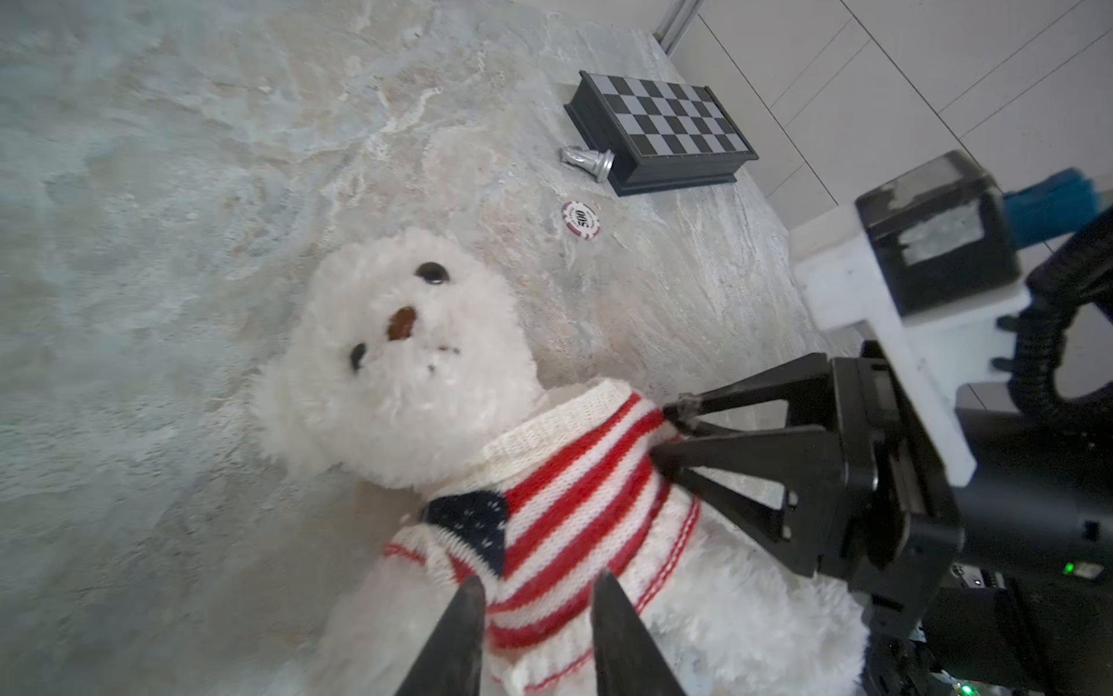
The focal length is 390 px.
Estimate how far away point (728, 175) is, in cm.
53.3
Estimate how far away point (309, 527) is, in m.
0.197
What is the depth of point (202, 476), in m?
0.187
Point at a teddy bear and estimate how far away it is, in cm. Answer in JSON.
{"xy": [400, 392], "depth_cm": 15.7}
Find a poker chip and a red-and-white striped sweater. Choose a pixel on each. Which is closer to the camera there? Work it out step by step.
Poker chip: at (581, 221), depth ≈ 37.3 cm
Red-and-white striped sweater: at (562, 506), depth ≈ 16.8 cm
Comparison: 16.8 < 37.3
Closer to the camera: red-and-white striped sweater
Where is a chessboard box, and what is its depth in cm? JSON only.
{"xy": [662, 172], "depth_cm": 43.4}
